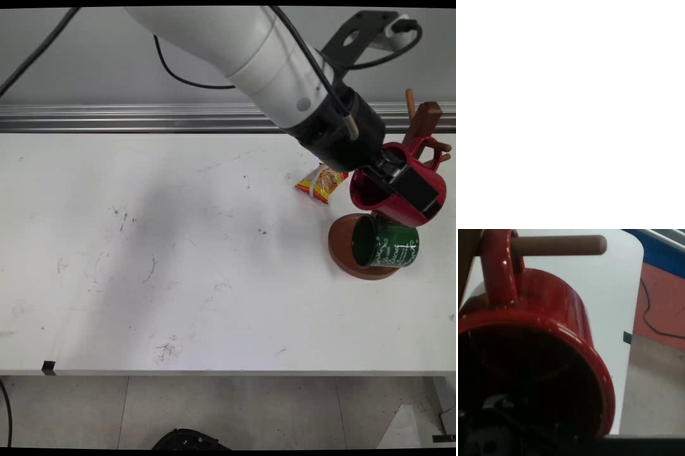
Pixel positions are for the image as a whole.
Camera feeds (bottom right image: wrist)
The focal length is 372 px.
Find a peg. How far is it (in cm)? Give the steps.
Position in the image: (561, 245)
Opposite edges: (512, 247), (606, 244)
Size in pixels = √((606 − 512)² + (247 − 244)²) = 94 px
Actual size ≈ 4.5 cm
Depth = focal length × actual size / size in pixels = 372 × 4.5 / 94 = 17.8 cm
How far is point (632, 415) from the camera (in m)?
1.161
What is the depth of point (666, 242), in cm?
87.6
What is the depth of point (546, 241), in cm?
17.7
